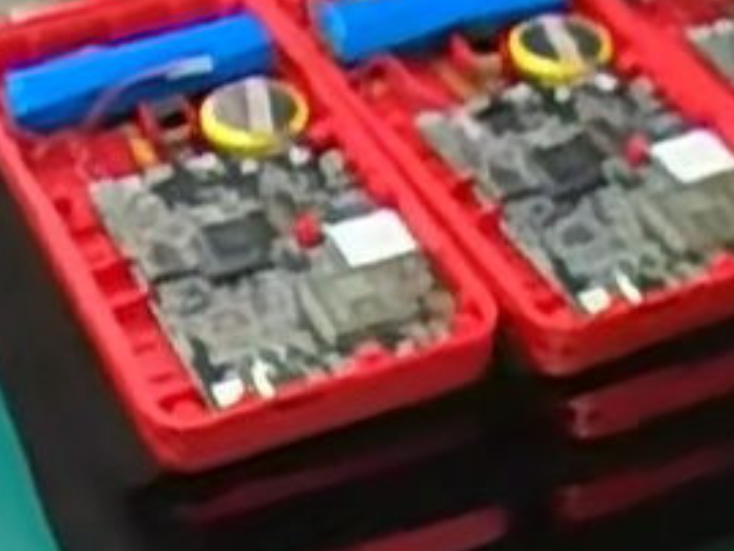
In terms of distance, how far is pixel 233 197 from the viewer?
1.266 feet

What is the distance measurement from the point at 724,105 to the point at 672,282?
1.96 inches

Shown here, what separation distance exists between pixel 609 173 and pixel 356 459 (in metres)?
0.071

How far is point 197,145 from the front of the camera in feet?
1.299

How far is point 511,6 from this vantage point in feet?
1.372

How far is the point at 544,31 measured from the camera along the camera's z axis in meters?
0.415

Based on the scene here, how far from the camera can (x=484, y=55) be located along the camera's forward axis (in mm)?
411

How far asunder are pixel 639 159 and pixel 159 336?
0.312ft

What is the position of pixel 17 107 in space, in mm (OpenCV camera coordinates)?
(-65, -31, 403)

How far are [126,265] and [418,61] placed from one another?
0.250 feet

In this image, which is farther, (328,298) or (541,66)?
(541,66)

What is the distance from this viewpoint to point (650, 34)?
1.362 ft

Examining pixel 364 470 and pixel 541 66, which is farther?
pixel 541 66

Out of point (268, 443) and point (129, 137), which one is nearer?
point (268, 443)

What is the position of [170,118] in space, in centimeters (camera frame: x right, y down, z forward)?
(-3.6, -2.9, 39.9)

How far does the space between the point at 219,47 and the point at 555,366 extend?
0.095 metres

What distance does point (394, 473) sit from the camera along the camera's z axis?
373 mm

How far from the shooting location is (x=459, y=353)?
34.9 centimetres

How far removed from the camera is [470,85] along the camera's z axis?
1.339ft

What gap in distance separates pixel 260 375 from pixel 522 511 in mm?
65

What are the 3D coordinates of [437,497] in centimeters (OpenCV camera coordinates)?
(1.3, 4.0, 38.0)
